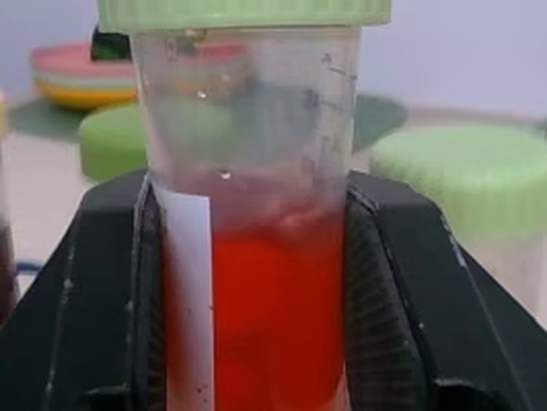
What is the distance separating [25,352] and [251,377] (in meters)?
0.031

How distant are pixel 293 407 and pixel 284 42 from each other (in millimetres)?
41

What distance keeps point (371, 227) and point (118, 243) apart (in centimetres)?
2.6

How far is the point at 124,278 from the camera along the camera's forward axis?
2.96 inches

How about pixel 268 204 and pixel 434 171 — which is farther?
pixel 434 171

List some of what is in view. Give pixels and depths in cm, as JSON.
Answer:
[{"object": "red-filled test tube", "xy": [247, 214], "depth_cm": 8.5}]

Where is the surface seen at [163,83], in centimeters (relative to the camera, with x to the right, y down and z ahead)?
(-1.2, -1.3, 8.5)

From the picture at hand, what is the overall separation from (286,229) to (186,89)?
0.018 meters

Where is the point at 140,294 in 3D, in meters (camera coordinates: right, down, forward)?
(-0.012, 0.008, 0.075)

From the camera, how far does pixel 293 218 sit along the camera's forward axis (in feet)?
0.285

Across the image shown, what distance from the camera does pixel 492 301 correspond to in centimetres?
7.4

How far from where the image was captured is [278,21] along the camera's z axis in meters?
0.078

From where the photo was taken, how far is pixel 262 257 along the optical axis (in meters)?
0.087

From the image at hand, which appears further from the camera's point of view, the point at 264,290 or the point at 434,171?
the point at 434,171

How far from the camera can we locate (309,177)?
0.285ft

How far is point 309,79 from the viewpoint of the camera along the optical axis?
0.274ft

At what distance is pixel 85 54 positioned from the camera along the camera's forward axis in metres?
0.714
